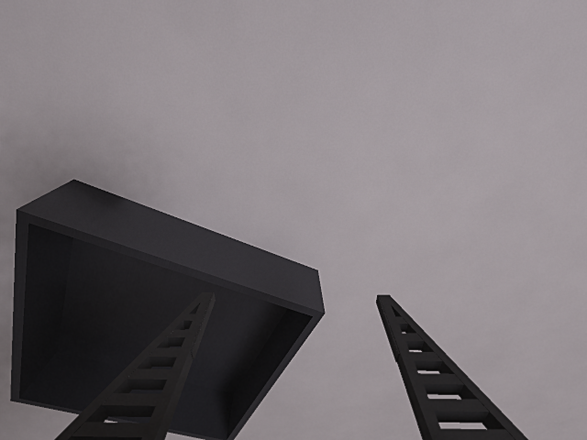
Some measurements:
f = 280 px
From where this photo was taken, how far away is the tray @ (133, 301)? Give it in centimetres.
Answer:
Around 21.4 centimetres
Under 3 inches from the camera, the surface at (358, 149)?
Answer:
Nope
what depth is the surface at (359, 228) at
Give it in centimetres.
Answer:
Around 19.3 centimetres
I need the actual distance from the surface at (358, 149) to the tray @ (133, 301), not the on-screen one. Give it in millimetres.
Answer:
Around 196 millimetres
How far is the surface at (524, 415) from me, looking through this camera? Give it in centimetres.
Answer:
Around 31.2 centimetres
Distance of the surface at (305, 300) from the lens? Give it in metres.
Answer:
Around 0.174 metres
